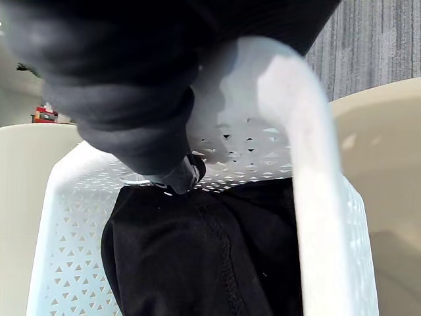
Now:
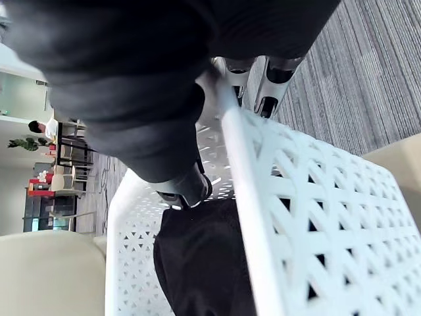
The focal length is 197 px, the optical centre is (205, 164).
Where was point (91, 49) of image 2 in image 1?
on the gripper
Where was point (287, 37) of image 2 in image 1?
on the gripper
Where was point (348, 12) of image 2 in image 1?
out of view
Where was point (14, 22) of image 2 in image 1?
on the gripper
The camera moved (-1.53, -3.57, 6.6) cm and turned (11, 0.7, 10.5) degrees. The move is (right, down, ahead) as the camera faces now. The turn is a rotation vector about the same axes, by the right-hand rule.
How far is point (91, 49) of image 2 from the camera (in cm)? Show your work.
Same point in image 1: it moves with the camera, so can't triangulate
Depth by eye ≈ 4.0 cm
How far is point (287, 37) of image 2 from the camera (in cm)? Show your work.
Same point in image 1: it moves with the camera, so can't triangulate
Depth by eye ≈ 6.8 cm
